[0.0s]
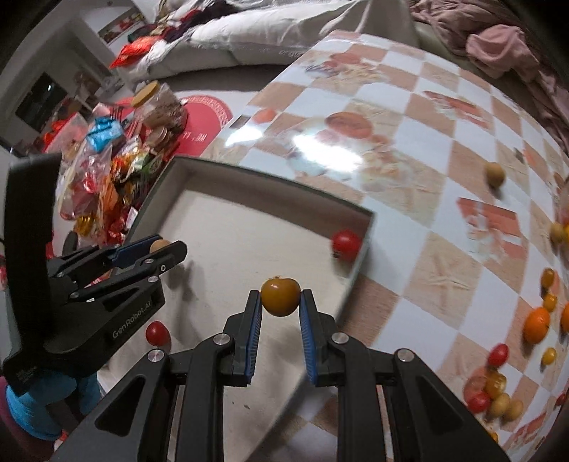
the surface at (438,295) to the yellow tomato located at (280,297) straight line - 131 millimetres
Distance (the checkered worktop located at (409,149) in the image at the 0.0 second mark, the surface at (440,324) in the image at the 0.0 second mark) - 167 millimetres
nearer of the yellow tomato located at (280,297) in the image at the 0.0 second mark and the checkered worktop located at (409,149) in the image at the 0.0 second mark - the yellow tomato
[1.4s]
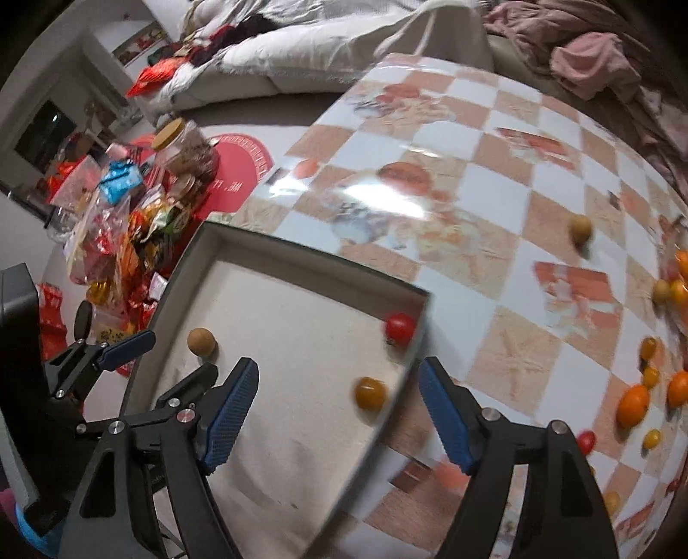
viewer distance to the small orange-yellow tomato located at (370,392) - 156 millimetres
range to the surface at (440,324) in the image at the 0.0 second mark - 131 millimetres
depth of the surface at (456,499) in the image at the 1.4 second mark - 130 millimetres
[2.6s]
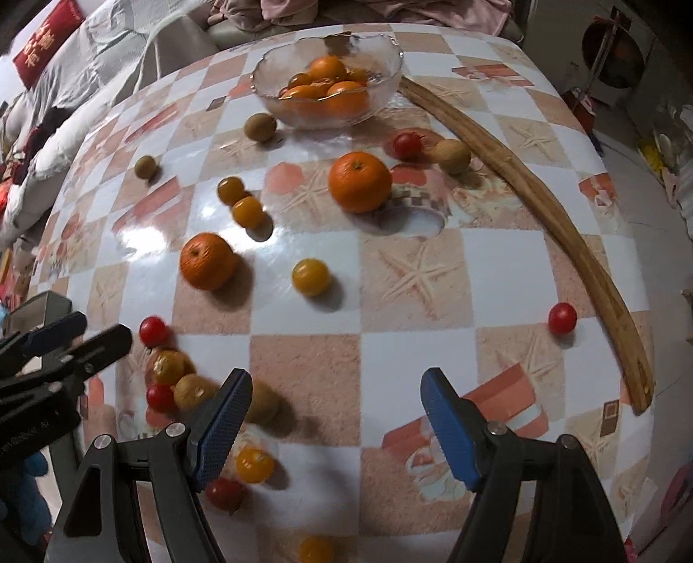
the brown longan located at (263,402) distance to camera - 127 millimetres
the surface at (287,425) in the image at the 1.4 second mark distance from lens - 174 millimetres
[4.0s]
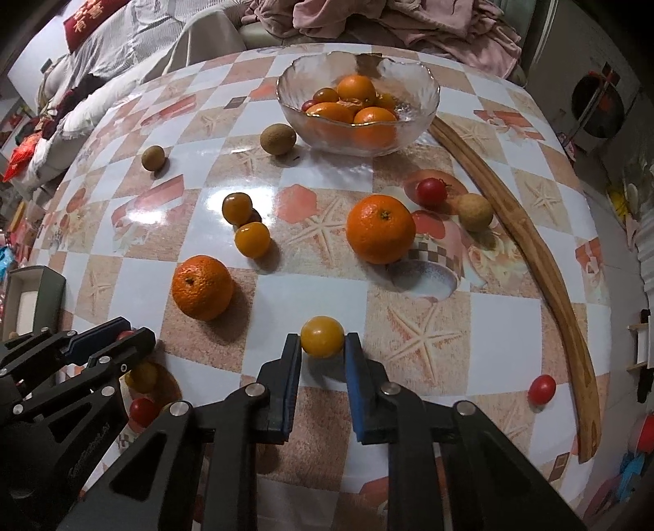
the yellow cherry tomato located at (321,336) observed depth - 108 millimetres
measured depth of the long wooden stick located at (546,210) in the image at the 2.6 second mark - 151 millimetres
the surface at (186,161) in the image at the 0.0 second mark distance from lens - 207 millimetres
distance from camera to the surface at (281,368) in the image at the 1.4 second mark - 190 millimetres
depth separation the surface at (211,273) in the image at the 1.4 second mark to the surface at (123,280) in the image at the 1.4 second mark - 196 millimetres
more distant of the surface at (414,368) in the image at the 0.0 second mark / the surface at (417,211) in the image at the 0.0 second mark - the surface at (417,211) in the image at the 0.0 second mark
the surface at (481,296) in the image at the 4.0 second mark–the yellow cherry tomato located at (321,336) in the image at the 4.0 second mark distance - 105 millimetres
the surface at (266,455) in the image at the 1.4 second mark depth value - 168 millimetres
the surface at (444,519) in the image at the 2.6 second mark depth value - 110 millimetres
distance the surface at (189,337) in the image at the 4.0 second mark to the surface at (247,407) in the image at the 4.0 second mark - 98 millimetres
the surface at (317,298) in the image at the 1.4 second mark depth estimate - 202 millimetres
